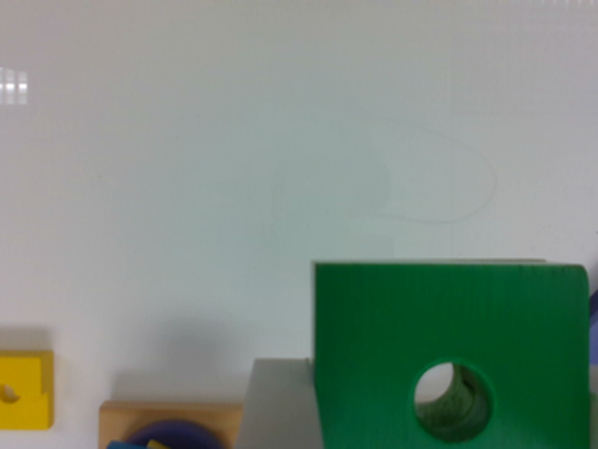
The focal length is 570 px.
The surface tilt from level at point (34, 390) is 4 degrees.
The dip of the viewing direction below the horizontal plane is 88 degrees.
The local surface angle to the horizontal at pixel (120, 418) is 14 degrees.
